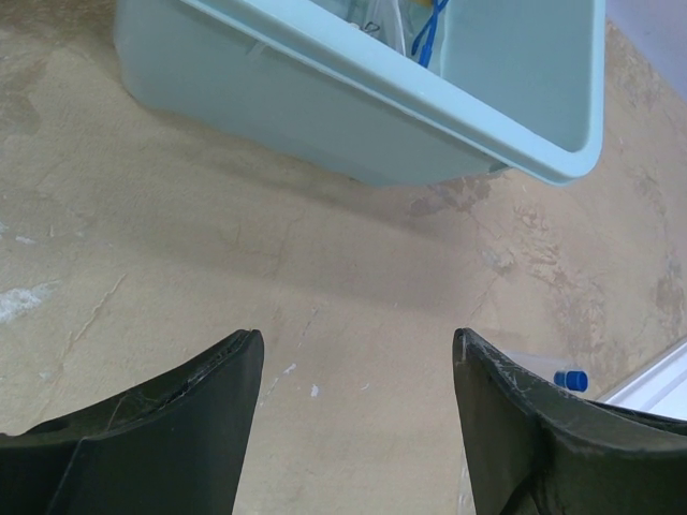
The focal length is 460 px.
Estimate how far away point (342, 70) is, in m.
0.14
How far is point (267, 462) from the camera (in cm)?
25.7
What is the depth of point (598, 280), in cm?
48.1
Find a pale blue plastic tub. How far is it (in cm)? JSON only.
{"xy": [261, 67], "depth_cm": 16.5}
